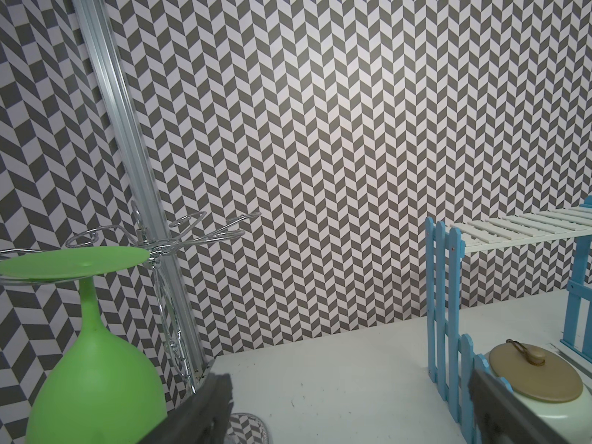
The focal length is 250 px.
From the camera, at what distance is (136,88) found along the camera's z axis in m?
0.56

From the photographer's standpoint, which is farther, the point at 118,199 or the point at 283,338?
the point at 283,338

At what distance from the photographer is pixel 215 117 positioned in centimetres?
57.1

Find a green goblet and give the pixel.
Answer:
(95, 384)

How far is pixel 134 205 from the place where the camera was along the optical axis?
0.48m

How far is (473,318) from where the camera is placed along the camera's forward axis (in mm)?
552

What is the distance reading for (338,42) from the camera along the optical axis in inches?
20.89

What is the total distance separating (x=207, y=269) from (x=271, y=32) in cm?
50.4

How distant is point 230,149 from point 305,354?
0.46 m

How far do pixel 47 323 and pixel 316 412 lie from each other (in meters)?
0.40

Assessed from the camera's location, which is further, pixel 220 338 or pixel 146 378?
pixel 220 338

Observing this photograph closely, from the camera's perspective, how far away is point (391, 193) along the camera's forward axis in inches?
23.04

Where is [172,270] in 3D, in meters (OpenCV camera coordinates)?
(-0.274, 0.108, 0.612)

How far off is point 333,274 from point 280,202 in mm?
212

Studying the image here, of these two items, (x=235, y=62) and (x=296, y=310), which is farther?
(x=296, y=310)

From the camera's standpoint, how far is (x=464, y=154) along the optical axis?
56.3 centimetres

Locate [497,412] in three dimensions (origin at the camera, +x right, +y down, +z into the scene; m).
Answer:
(0.060, 0.053, 0.062)

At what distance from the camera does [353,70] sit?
1.772 ft
